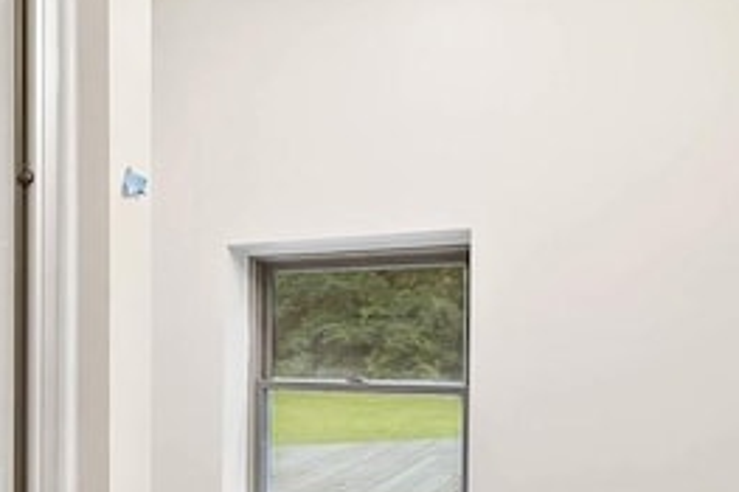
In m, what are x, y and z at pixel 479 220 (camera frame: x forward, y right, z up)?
(2.29, 0.27, 0.06)

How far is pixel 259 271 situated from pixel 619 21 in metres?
1.21

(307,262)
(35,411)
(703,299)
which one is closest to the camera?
(35,411)

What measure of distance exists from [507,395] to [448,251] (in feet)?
1.57

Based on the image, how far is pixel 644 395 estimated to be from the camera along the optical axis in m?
2.13

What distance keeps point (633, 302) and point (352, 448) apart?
3.06 feet

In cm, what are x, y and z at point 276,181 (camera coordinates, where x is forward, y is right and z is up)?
(245, -30, 19)

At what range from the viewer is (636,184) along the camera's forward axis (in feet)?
7.25

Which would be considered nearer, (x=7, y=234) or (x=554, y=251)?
(x=7, y=234)

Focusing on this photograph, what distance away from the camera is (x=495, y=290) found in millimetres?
2258

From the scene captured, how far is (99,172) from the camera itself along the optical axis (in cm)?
117

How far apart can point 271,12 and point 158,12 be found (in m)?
0.40

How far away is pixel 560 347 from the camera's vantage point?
2.20 m

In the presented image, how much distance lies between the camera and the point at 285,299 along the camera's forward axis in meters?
2.63

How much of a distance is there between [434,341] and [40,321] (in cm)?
153

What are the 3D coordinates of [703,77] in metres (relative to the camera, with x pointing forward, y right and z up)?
(2.21, 0.77, 0.39)

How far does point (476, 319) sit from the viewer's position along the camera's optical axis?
228 centimetres

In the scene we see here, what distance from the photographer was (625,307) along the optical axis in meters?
2.17

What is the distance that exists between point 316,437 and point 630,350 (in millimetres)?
977

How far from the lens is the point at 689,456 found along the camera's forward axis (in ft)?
6.83

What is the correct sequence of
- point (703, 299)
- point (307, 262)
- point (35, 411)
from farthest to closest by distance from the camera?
point (307, 262) > point (703, 299) > point (35, 411)

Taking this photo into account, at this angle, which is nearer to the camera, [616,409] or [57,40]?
[57,40]

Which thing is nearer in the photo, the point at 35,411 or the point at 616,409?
the point at 35,411
